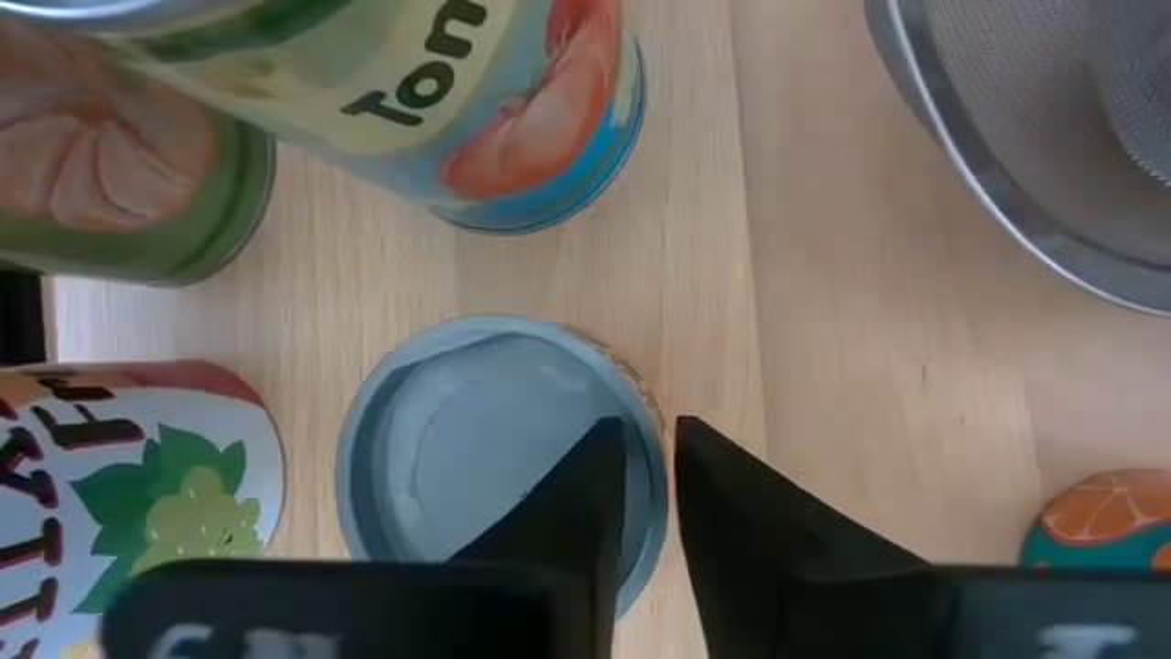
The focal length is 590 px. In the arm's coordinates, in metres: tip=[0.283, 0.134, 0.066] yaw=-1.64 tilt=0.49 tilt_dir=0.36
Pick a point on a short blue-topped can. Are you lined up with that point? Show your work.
Short blue-topped can: pixel (491, 464)
Going straight down, the gripper lands at: (650, 436)
Offset right in the image ~ -0.035 m
Offset up in the image ~ -0.006 m
Image right, in the arm's axes = (cos(yaw), sin(yaw)) = (cos(-1.64), sin(-1.64)) = (-0.069, -0.998)
Image up, in the arm's axes = (-sin(yaw), cos(yaw)) = (0.998, -0.069)
Move = offset right * image right + offset up * image up = -0.035 * (-0.069, -0.998) + (-0.006) * (0.998, -0.069) = (-0.004, 0.035) m
Goal = tip + move = (0.283, 0.134) + (-0.004, 0.035) = (0.279, 0.169) m
Distance to move = sqrt((-0.004)**2 + 0.035**2) = 0.035 m
Lined up (within 0.02 m)? 0.035 >= 0.02, so no
